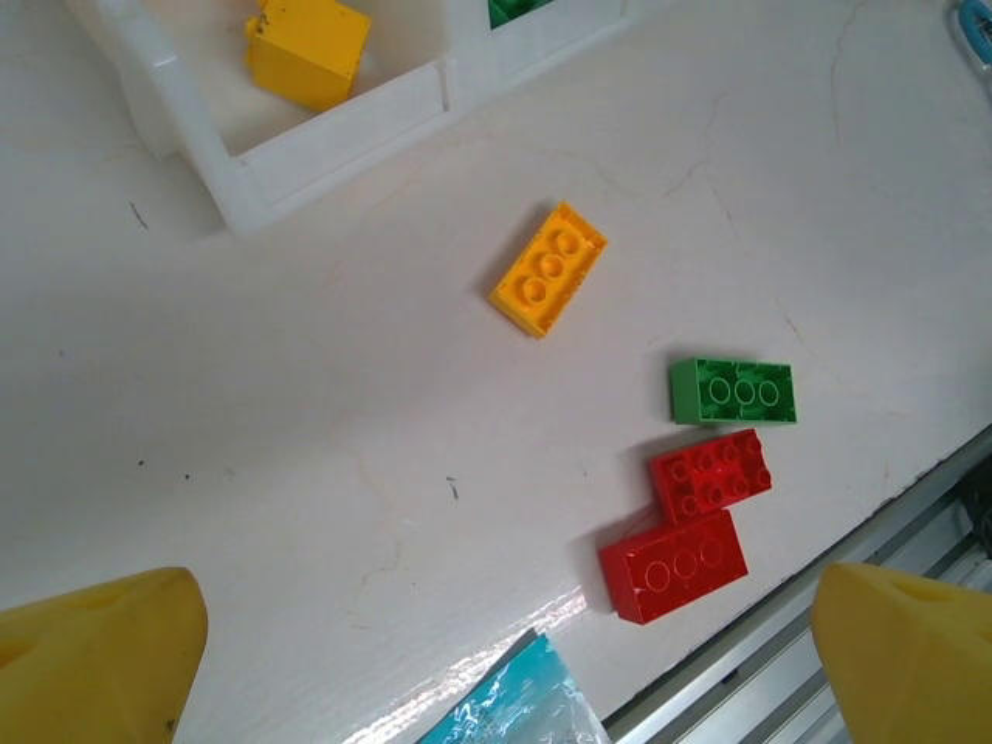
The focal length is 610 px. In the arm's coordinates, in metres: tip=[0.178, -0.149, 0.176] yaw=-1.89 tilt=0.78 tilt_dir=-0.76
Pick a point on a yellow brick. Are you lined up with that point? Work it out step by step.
Yellow brick: at (538, 285)
Where the gripper would land if lowered vertically: (345, 553)
Error right in the picture ≈ 0.081 m
Error up in the picture ≈ 0.118 m
Picture right, in the arm's axes = (cos(yaw), sin(yaw)) = (cos(-1.89), sin(-1.89)) = (-0.314, -0.949)
Picture up, in the arm's axes = (-sin(yaw), cos(yaw)) = (0.949, -0.314)
Move = error right × picture right + error up × picture up = 0.081 × (-0.314, -0.949) + 0.118 × (0.949, -0.314) = (0.087, -0.114) m
Target = tip + move = (0.178, -0.149) + (0.087, -0.114) = (0.265, -0.263) m
Distance to move = √(0.087² + (-0.114)²) = 0.143 m
Lined up (within 0.02 m)? 0.143 ≥ 0.02, so no
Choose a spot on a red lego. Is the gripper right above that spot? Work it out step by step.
Red lego: at (659, 569)
Where the gripper would land if lowered vertically: (345, 553)
Error right in the picture ≈ 0.134 m
Error up in the picture ≈ -0.010 m
Picture right, in the arm's axes = (cos(yaw), sin(yaw)) = (cos(-1.89), sin(-1.89)) = (-0.314, -0.949)
Picture up, in the arm's axes = (-sin(yaw), cos(yaw)) = (0.949, -0.314)
Move = error right × picture right + error up × picture up = 0.134 × (-0.314, -0.949) + (-0.010) × (0.949, -0.314) = (-0.052, -0.124) m
Target = tip + move = (0.178, -0.149) + (-0.052, -0.124) = (0.126, -0.273) m
Distance to move = √((-0.052)² + (-0.124)²) = 0.134 m
Lined up (within 0.02 m)? 0.134 ≥ 0.02, so no
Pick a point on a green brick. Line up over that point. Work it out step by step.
Green brick: at (715, 391)
Where the gripper would land if lowered vertically: (345, 553)
Error right in the picture ≈ 0.176 m
Error up in the picture ≈ 0.074 m
Picture right, in the arm's axes = (cos(yaw), sin(yaw)) = (cos(-1.89), sin(-1.89)) = (-0.314, -0.949)
Picture up, in the arm's axes = (-sin(yaw), cos(yaw)) = (0.949, -0.314)
Move = error right × picture right + error up × picture up = 0.176 × (-0.314, -0.949) + 0.074 × (0.949, -0.314) = (0.015, -0.190) m
Target = tip + move = (0.178, -0.149) + (0.015, -0.190) = (0.193, -0.339) m
Distance to move = √(0.015² + (-0.190)²) = 0.191 m
Lined up before the move (within 0.02 m)? 0.191 ≥ 0.02, so no
